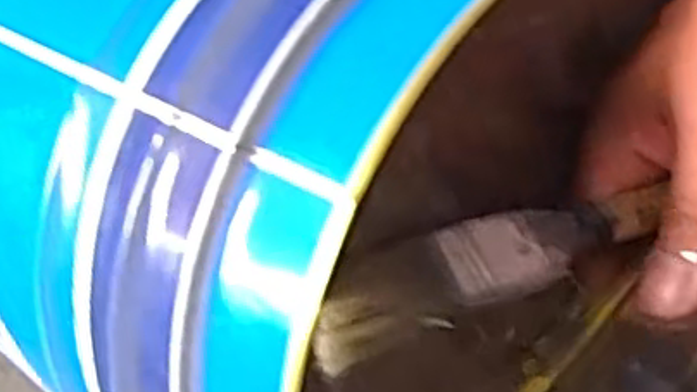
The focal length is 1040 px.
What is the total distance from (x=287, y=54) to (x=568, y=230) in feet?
0.304

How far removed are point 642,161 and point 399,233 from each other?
0.253 feet

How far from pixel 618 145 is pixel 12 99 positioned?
20.4cm

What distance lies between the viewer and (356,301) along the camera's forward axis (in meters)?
0.254

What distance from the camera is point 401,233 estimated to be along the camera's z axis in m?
0.280

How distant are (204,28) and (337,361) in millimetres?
107

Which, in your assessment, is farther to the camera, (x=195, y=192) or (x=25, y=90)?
(x=25, y=90)

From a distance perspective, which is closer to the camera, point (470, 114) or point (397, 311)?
point (397, 311)

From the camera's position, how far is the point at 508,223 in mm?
285

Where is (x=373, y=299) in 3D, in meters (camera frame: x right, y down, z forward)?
(0.006, 0.025, 0.256)

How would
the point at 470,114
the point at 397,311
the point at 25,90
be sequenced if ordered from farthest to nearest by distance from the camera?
the point at 25,90 > the point at 470,114 > the point at 397,311

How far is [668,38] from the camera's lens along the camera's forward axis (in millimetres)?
287

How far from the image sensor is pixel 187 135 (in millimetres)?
285

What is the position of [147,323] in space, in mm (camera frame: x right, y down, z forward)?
(-58, 37, 302)

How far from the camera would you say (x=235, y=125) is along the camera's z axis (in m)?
0.275

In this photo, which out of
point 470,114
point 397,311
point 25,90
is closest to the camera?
point 397,311

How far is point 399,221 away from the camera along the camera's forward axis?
0.912ft

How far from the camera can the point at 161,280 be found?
294mm

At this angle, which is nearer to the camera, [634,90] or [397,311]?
[397,311]

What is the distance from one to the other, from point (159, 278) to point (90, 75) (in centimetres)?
7.1

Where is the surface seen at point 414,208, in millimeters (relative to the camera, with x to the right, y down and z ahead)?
(18, 3, 281)

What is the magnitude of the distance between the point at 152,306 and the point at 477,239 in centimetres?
9.4

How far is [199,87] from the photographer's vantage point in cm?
28.9
